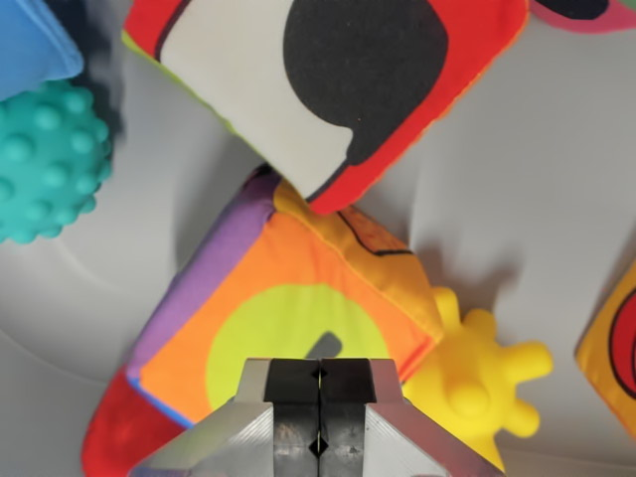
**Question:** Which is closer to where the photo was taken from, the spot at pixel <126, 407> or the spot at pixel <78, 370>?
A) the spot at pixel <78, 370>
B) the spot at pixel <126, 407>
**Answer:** B

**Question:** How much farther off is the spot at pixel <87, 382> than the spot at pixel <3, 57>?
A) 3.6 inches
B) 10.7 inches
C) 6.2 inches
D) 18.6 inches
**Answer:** A

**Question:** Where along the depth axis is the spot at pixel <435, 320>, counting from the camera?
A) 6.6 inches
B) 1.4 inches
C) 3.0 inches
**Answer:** A

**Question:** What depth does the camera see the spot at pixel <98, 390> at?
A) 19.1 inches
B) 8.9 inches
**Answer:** B

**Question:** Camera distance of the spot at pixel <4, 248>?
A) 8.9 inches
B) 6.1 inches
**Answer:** A

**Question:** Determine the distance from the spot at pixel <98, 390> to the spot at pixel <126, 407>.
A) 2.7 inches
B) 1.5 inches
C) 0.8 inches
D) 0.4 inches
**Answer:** B

